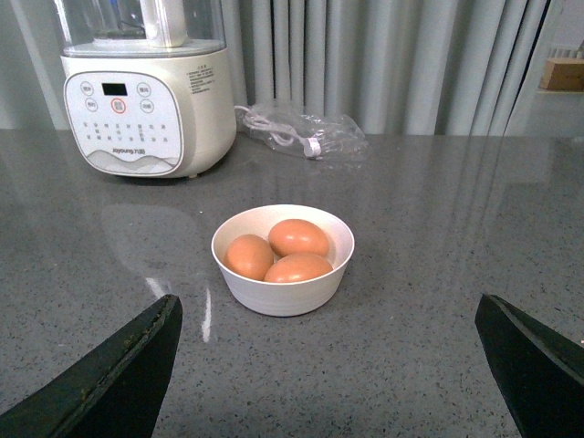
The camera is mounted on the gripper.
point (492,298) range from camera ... 9.5 centimeters
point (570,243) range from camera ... 37.8 centimeters
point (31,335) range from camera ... 27.5 centimeters
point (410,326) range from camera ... 28.1 centimeters
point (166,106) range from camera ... 43.4 centimeters
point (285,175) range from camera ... 53.9 centimeters
